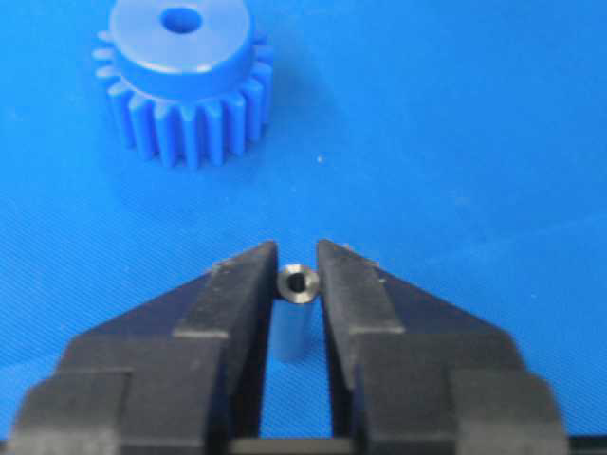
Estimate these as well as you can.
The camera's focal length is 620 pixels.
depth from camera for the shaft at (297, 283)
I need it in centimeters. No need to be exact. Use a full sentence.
Relative to the camera, the shaft at (297, 283) sits at a depth of 16cm.
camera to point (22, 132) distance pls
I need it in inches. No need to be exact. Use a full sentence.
Looking through the camera, point (22, 132) is about 9in away.
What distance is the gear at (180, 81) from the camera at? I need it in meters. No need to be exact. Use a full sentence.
The distance from the camera to the gear at (180, 81) is 0.20m.
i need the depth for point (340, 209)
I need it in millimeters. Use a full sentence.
From the viewpoint of this photo, point (340, 209) is 231mm away.
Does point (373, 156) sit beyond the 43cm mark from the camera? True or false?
False.
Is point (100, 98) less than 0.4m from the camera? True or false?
True.
